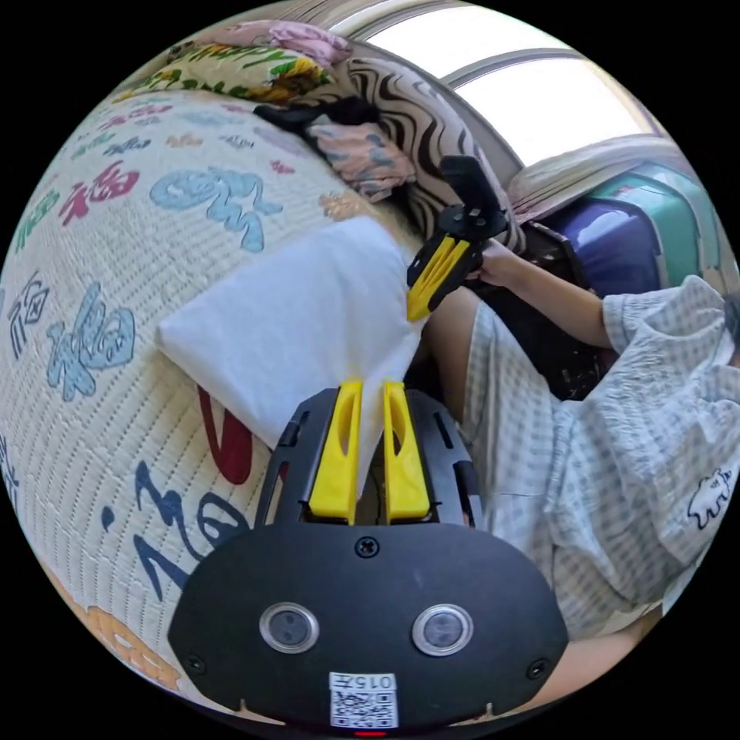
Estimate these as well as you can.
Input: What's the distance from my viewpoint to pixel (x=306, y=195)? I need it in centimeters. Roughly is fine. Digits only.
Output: 25
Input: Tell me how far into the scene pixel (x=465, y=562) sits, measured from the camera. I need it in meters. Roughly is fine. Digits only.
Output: 0.04
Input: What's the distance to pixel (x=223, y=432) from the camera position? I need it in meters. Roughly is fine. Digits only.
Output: 0.12
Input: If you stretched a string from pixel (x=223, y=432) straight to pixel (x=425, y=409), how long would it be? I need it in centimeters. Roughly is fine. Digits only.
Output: 12
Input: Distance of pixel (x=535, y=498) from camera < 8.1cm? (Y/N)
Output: N
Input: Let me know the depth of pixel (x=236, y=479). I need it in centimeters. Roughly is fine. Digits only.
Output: 11
